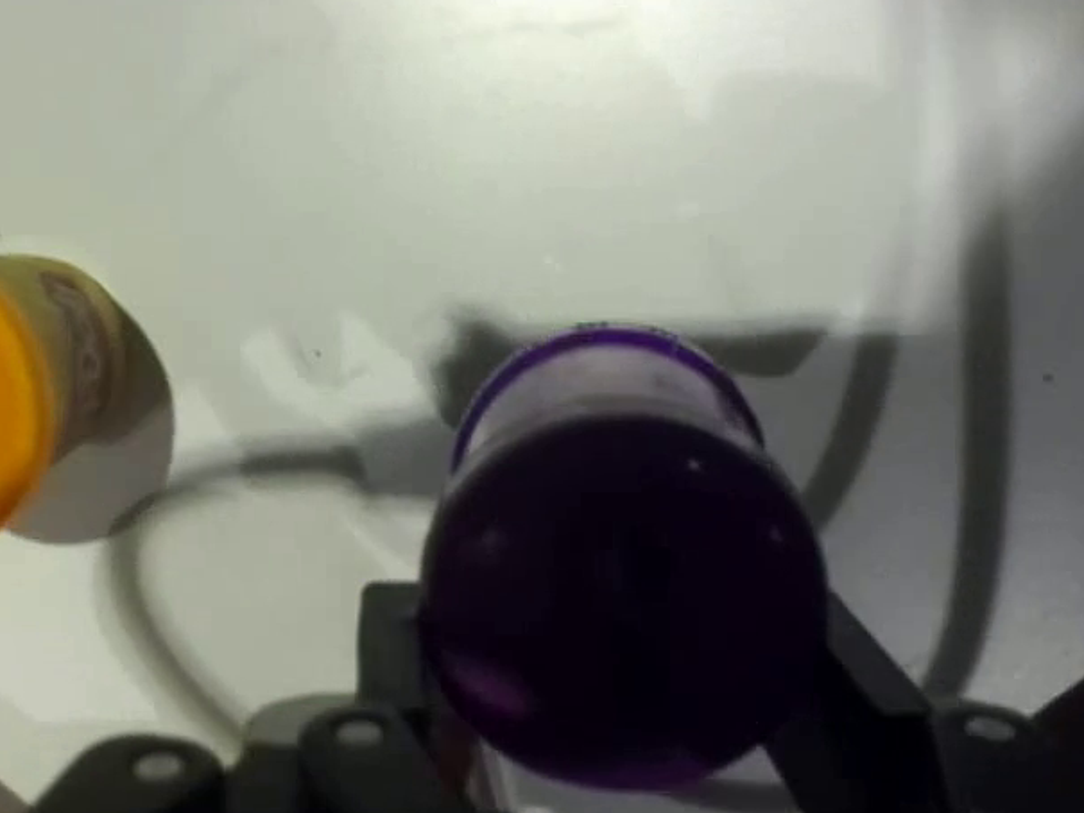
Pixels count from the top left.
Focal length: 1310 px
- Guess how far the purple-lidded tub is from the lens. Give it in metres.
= 0.143
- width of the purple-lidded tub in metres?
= 0.043
